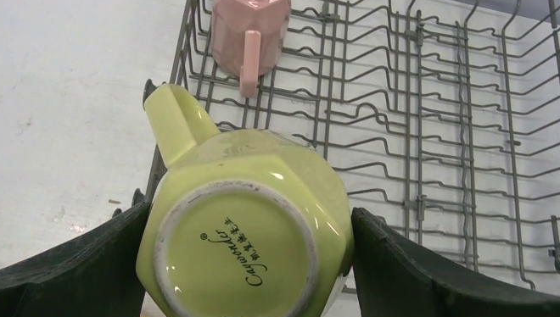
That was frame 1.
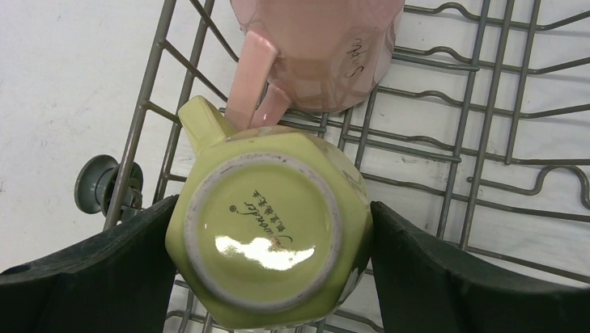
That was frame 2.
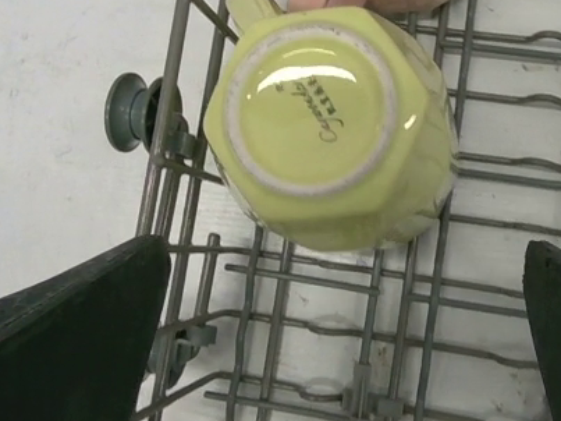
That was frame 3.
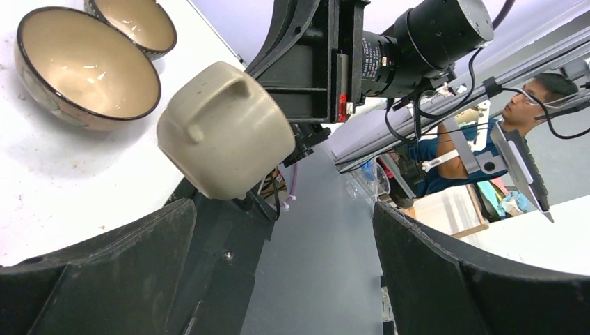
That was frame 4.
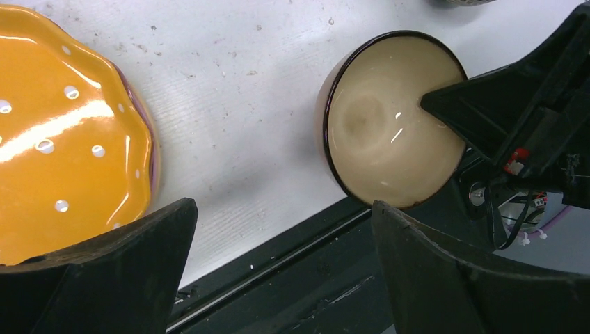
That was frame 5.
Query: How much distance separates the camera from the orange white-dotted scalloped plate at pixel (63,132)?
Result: Roughly 204 mm.
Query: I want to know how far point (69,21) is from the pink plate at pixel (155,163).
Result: Approximately 137 mm.
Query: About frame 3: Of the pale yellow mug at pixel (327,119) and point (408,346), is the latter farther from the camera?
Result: Yes
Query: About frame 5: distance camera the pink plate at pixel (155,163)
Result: I'd say 234 mm.
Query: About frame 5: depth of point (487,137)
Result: It's roughly 217 mm from the lens.
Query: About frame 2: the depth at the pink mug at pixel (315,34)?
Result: Estimated at 128 mm.
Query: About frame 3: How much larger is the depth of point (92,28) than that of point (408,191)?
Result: It's 153 mm farther away.
